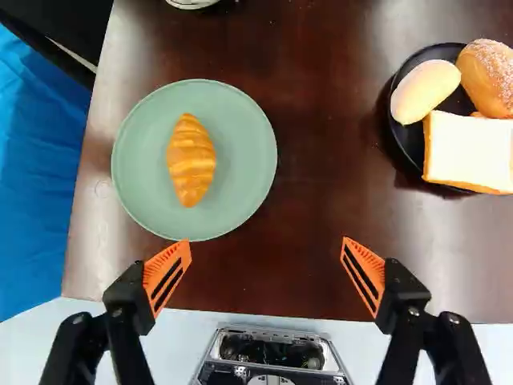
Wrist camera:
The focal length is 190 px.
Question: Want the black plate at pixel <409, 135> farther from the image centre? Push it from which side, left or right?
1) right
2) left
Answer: 2

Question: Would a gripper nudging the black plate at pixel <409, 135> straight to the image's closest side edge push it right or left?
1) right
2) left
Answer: 1

